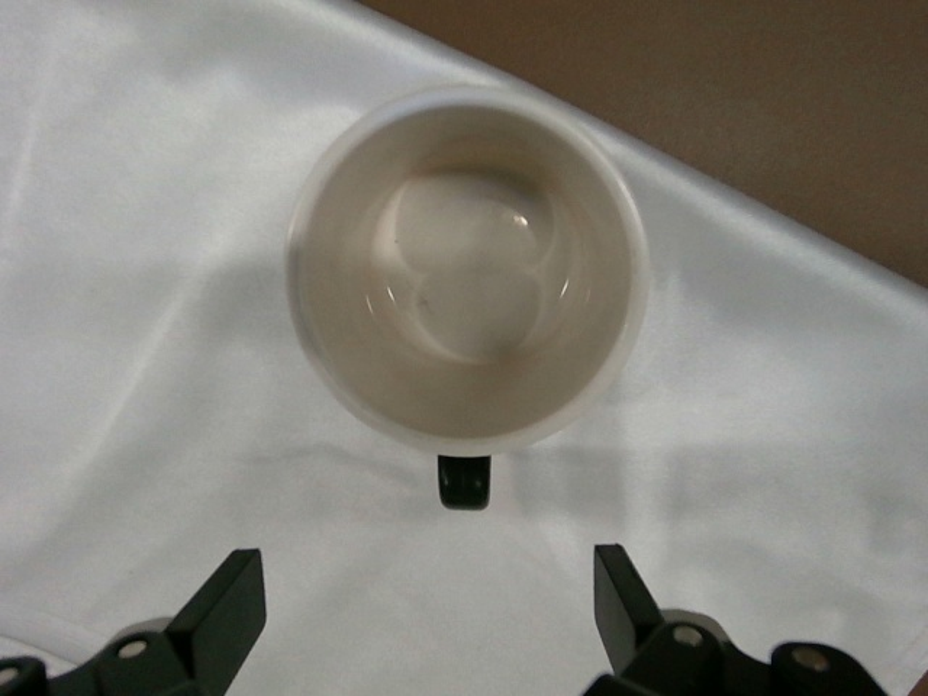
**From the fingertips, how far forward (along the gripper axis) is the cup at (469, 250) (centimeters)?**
The cup at (469, 250) lies ahead of the gripper tips, along the gripper axis, by 8 centimeters.

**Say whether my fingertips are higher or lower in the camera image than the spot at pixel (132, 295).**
In the camera image, the fingertips appear lower than the spot at pixel (132, 295).

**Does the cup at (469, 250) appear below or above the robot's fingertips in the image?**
The cup at (469, 250) appears above the robot's fingertips in the image.

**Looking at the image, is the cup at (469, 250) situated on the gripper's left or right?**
To reach the cup at (469, 250), the hand has to go right.

